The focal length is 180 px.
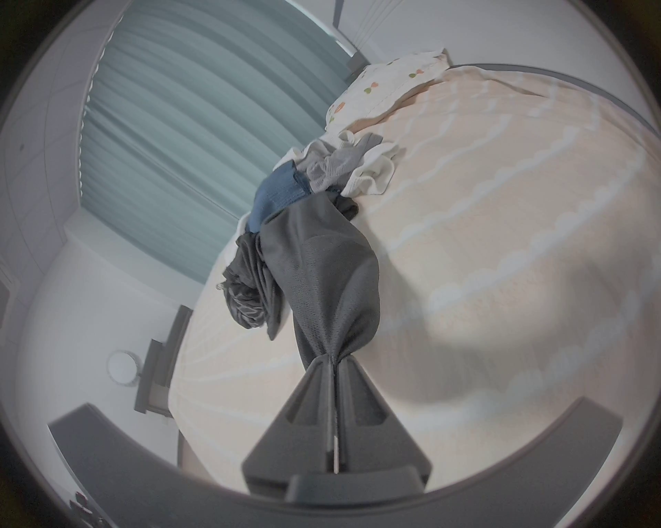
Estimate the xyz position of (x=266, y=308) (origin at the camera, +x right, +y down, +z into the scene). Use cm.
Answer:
(-10.4, 7.3, 27.8)

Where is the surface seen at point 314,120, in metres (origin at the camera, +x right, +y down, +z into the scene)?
(-0.119, -1.075, 1.113)

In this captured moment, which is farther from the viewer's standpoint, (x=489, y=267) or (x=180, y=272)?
(x=180, y=272)

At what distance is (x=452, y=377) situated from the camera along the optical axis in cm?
8.8

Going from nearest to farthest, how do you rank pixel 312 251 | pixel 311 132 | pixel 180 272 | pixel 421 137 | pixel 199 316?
pixel 312 251 < pixel 421 137 < pixel 199 316 < pixel 311 132 < pixel 180 272

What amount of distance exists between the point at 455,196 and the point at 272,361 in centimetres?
30.8

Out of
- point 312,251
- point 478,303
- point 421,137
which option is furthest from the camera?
point 421,137

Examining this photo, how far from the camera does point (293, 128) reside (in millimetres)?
1144

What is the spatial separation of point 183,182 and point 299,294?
6.696ft

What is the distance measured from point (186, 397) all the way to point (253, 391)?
0.62 m

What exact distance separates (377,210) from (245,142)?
151.5 cm

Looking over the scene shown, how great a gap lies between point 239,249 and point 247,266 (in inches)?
1.73

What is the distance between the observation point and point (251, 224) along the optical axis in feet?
1.15

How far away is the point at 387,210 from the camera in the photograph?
0.21 meters

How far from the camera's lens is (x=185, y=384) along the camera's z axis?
1.842 ft

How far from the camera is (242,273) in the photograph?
312 millimetres

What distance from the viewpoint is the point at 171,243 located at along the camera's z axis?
1.90 metres

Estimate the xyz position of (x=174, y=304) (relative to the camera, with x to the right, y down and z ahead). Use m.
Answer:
(-2.377, 0.620, 2.156)

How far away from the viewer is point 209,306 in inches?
30.48

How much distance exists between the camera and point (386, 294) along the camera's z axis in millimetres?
159

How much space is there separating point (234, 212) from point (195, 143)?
2.532 ft

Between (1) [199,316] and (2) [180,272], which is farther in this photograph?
(2) [180,272]
